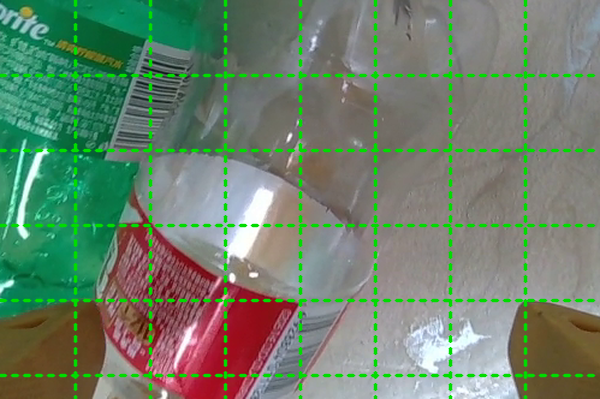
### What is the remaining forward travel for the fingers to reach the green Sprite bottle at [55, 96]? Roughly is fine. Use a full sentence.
Projected onto the approach axis, the distance from the fingertips to the green Sprite bottle at [55, 96] comes to 3 centimetres.

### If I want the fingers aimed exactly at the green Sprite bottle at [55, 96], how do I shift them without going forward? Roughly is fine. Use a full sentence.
To aim the arm at the green Sprite bottle at [55, 96], jog it 6 centimetres left and 4 centimetres up.

